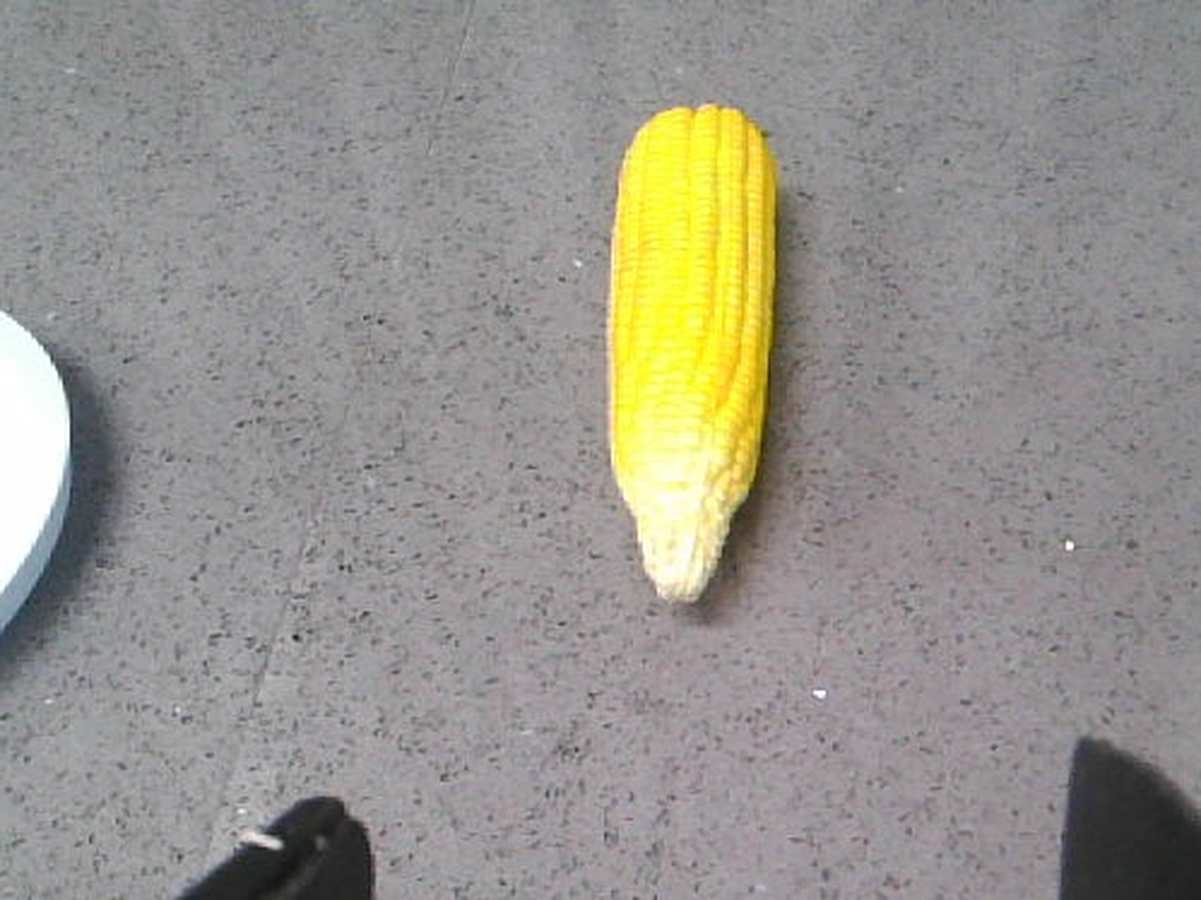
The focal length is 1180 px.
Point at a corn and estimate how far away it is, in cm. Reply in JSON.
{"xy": [694, 328], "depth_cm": 33.0}
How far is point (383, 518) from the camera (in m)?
0.349
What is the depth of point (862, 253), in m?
0.413
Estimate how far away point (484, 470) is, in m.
0.359
